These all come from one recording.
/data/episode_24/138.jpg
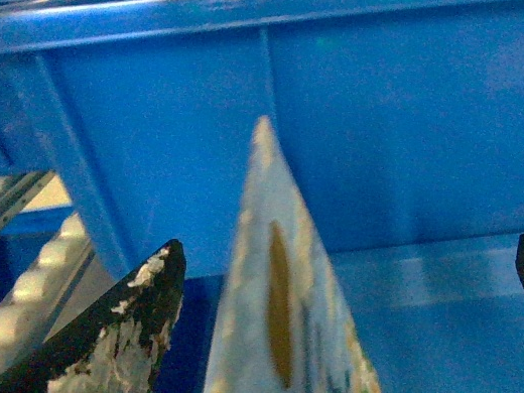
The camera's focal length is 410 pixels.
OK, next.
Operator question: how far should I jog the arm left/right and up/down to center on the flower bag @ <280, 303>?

Approximately 0.7 inches left and 0.6 inches down.

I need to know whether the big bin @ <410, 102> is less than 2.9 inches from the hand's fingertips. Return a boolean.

False

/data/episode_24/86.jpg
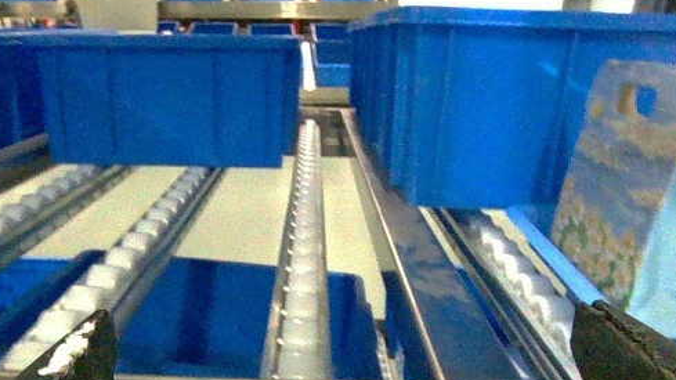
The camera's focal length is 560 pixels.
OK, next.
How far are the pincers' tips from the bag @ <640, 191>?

I'd put it at 11.4 inches.

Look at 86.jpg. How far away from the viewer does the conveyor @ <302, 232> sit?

Somewhere near 20.1 inches.

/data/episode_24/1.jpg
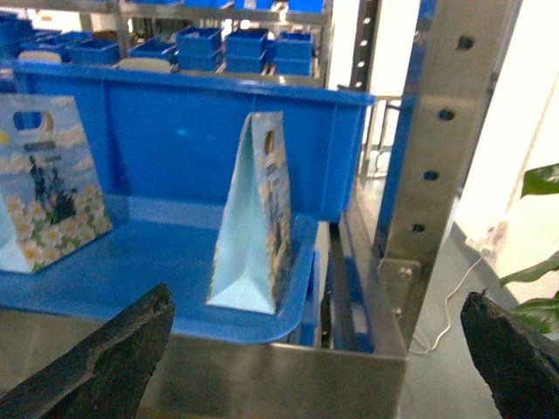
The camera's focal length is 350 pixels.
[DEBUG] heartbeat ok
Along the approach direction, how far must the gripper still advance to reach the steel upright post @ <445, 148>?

I'd say 7.7 inches.

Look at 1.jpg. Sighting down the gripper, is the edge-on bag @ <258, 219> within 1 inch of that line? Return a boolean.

False

